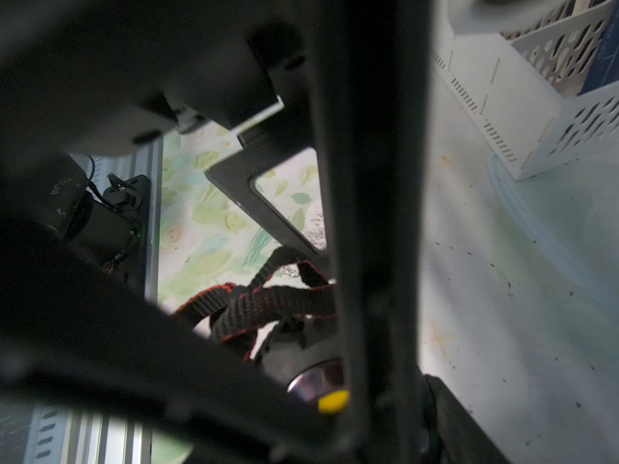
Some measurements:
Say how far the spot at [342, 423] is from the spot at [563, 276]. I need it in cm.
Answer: Around 26.6 cm
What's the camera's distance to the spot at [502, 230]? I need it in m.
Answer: Around 0.241 m
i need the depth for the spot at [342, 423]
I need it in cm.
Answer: Around 6.0 cm
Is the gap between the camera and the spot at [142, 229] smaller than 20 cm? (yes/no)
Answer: No
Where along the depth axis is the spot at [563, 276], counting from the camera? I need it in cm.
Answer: Around 21.0 cm
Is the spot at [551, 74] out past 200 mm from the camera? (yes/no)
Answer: Yes
